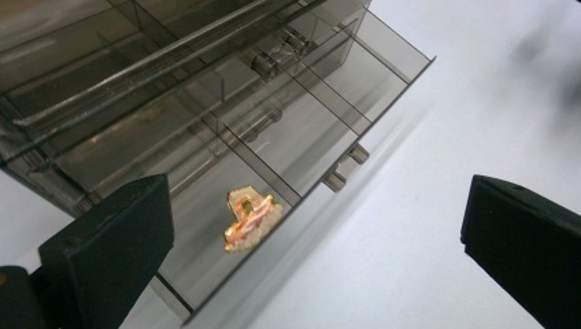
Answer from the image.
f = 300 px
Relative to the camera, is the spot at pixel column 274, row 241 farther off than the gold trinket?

yes

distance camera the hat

can't see any hat

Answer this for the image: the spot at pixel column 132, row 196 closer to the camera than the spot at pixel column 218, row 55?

yes

